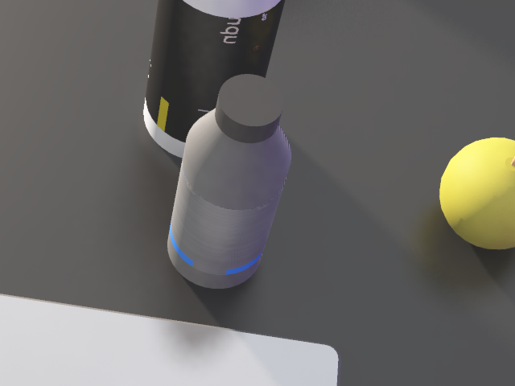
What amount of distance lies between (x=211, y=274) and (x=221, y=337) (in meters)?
0.04

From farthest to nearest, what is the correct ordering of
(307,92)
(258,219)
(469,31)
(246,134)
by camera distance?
1. (469,31)
2. (307,92)
3. (258,219)
4. (246,134)

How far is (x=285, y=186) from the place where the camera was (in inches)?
27.53

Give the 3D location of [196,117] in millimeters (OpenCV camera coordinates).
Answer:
(-33, -41, 666)

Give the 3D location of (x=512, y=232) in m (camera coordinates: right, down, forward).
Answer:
(0.136, 0.021, 0.661)

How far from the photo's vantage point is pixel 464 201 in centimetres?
66.2

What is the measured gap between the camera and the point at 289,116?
2.387ft

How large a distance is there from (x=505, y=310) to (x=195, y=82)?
0.21m

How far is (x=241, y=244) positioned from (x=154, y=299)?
60mm

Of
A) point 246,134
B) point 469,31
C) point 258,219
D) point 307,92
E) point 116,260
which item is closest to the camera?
point 246,134

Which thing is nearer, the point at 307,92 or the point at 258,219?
the point at 258,219

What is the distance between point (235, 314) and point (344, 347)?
0.196 ft

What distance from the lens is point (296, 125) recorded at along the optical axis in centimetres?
72.5

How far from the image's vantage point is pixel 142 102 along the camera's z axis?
71.6cm

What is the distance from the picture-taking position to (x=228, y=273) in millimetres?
643

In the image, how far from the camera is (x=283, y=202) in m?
0.69

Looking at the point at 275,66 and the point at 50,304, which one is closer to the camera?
the point at 50,304

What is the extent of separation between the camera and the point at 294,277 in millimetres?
667

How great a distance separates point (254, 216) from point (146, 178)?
10.7 centimetres

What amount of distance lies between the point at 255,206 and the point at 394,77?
20.0cm

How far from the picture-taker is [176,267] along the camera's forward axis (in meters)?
0.66

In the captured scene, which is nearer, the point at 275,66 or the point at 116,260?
the point at 116,260

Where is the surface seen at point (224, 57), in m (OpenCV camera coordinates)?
(-0.016, -0.068, 0.624)
